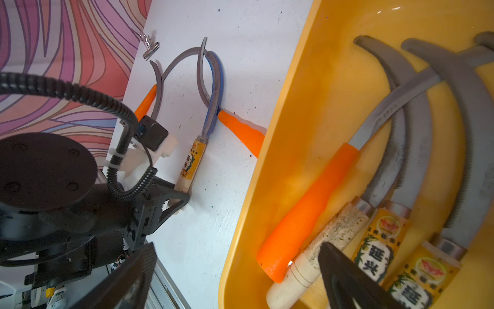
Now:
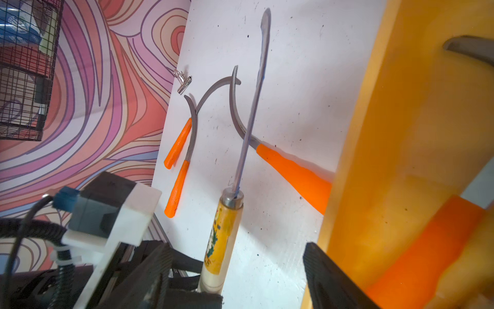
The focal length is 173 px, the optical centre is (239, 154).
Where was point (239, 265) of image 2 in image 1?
[195, 218]
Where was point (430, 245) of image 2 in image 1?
[328, 176]
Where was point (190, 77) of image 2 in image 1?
[157, 43]
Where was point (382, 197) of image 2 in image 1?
[306, 149]
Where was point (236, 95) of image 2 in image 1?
[204, 65]
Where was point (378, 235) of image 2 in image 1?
[301, 177]
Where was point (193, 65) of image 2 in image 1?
[162, 31]
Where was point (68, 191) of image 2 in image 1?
moved
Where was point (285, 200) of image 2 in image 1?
[238, 158]
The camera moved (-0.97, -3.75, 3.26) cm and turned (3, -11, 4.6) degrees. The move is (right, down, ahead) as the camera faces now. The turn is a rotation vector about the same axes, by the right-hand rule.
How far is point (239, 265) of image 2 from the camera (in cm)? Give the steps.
In image 1: (195, 218)
Lens distortion: small, but non-square pixels can throw off triangulation
Depth ~ 26.4 cm
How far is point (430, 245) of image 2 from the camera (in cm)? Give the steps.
In image 1: (328, 176)
Lens distortion: small, but non-square pixels can throw off triangulation
Depth ~ 11.7 cm
